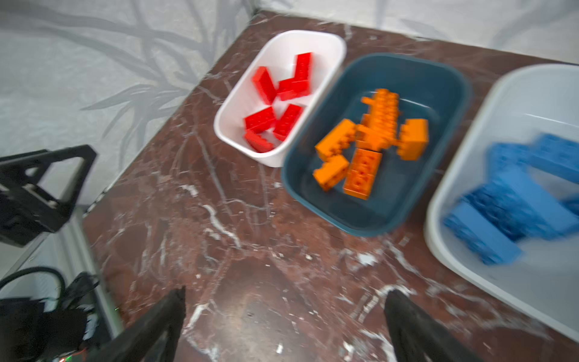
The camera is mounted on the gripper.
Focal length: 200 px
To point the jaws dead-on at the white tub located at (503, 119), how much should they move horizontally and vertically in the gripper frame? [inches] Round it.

12 inches right and 1 inch up.

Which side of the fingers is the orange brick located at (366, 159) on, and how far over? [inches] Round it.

5 inches right.

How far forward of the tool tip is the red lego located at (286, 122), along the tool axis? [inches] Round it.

Approximately 12 inches.

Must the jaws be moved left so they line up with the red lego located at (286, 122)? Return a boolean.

False

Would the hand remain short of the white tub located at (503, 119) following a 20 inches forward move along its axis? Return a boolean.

False

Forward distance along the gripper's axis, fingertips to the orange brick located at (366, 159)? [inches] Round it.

Approximately 9 inches.

